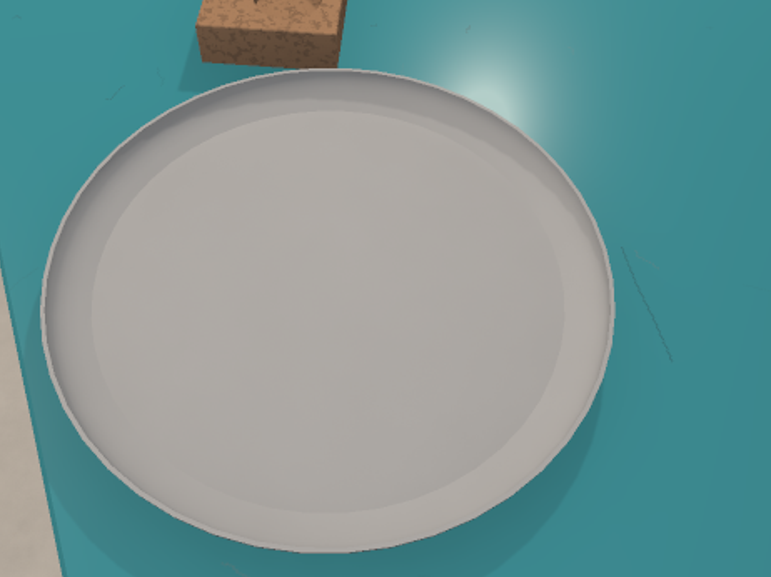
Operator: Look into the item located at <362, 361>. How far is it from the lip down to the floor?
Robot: 11 millimeters
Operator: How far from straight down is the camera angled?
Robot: 32°
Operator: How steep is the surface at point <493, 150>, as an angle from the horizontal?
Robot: 23°
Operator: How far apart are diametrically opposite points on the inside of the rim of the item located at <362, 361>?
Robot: 209 millimeters
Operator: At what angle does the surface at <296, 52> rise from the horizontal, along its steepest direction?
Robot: 90°
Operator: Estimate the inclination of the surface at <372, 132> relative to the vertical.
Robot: 90°
